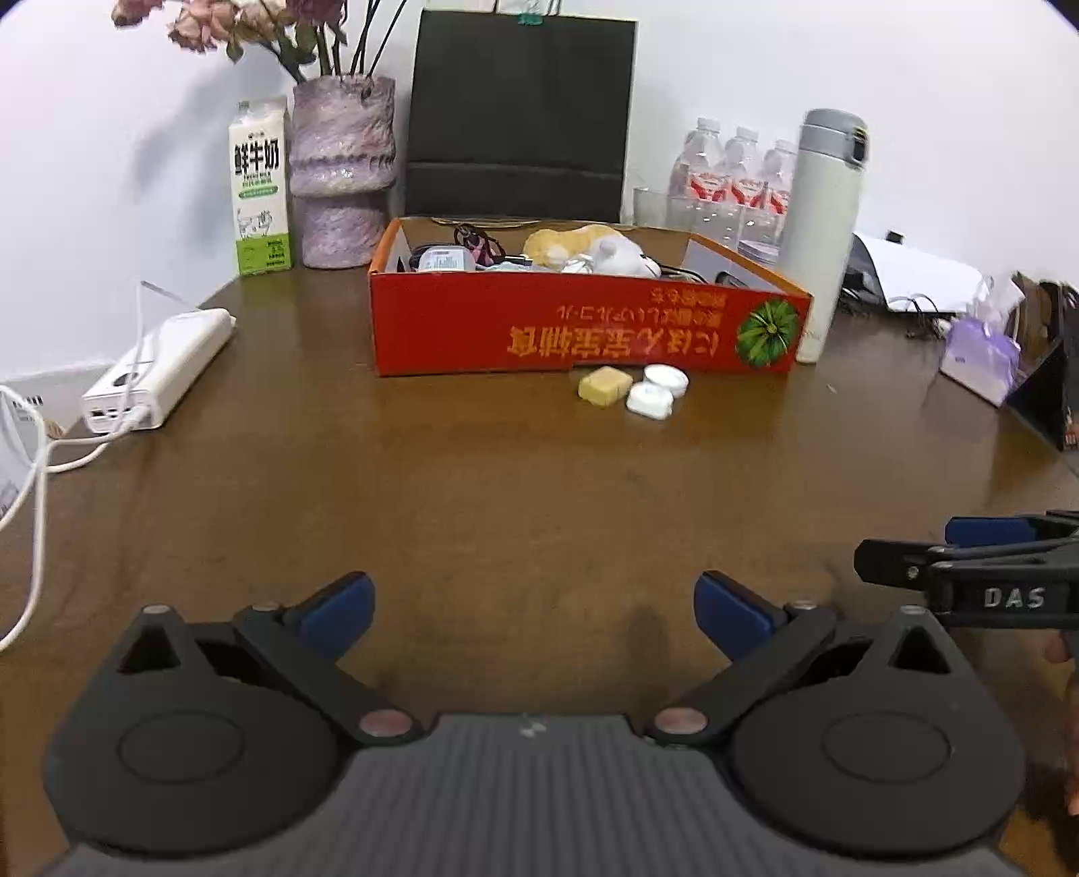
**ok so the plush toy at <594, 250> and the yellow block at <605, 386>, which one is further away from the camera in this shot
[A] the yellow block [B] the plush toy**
B

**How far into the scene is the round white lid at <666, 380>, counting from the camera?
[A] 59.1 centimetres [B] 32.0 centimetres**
B

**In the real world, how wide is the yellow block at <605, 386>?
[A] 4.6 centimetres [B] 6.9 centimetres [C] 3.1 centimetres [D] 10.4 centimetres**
C

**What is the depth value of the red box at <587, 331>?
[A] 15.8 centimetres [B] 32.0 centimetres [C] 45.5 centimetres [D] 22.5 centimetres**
B

